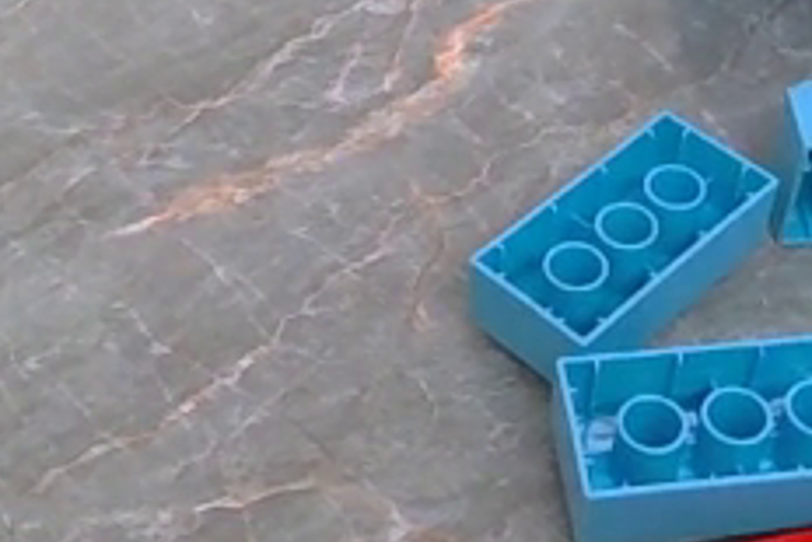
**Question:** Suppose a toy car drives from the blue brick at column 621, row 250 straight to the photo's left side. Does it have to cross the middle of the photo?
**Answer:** yes

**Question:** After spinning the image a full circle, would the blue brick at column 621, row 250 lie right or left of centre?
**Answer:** right

